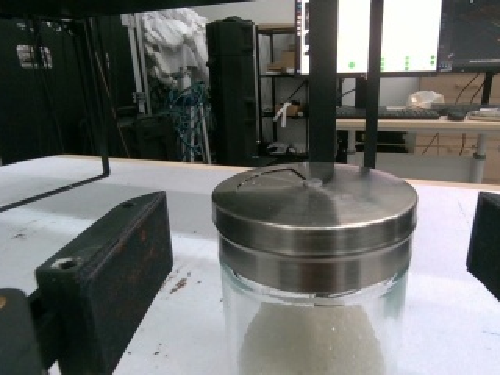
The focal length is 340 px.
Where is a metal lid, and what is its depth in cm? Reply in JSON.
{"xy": [316, 221], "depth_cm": 6.4}
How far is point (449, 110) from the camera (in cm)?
128.4
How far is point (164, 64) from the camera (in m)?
2.538
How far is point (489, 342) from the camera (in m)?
0.167
